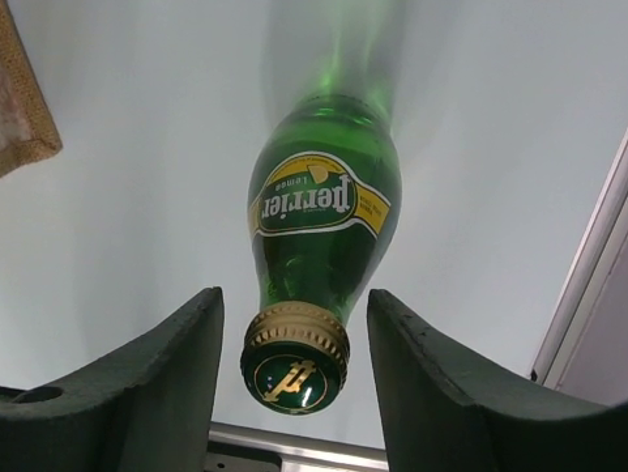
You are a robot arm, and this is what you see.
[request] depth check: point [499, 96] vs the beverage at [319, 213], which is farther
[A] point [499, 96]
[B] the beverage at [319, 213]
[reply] A
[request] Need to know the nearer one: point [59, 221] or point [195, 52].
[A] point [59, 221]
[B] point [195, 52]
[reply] B
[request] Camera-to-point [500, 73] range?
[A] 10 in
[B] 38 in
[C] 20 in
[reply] A
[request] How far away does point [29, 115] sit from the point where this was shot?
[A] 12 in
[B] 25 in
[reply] A
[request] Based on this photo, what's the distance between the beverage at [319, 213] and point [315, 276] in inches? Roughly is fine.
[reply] 1 in
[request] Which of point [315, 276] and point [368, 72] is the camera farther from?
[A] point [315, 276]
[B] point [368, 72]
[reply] B
